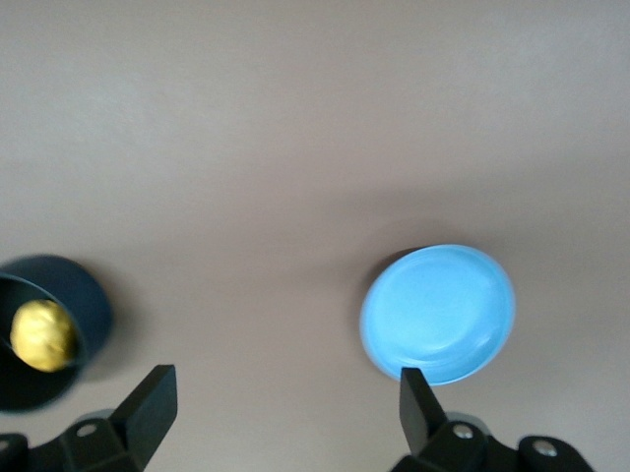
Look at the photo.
Lateral offset, tool tip to the pot at x=59, y=295?
26.4 cm to the left
How much more must the gripper move forward for its fingers to be level with the pot at x=59, y=295?
24.2 cm
